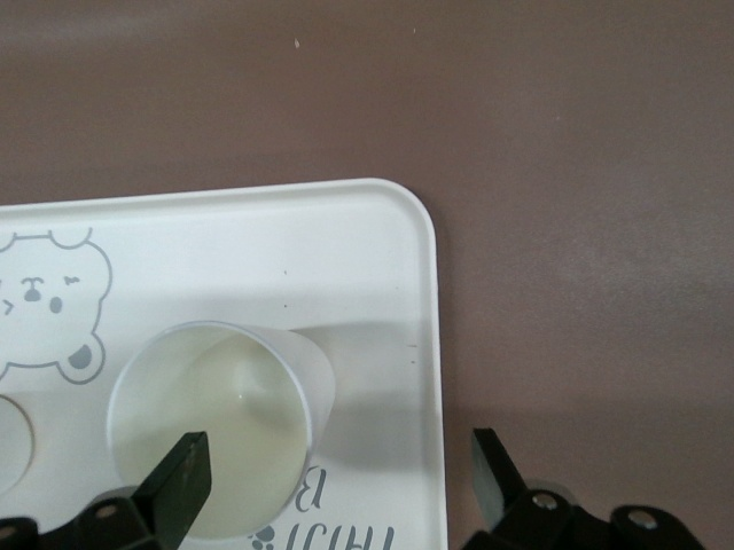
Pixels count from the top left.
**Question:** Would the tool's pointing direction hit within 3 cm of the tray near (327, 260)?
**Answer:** no

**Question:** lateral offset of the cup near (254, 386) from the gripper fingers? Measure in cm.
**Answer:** left: 5.0 cm

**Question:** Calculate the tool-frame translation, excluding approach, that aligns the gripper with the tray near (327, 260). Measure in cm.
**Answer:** left: 1.1 cm, up: 6.0 cm

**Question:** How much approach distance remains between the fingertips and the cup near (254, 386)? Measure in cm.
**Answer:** 7.0 cm

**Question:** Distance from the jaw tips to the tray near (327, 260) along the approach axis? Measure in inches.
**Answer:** 3.1 in

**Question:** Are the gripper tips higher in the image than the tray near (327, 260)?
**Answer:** no

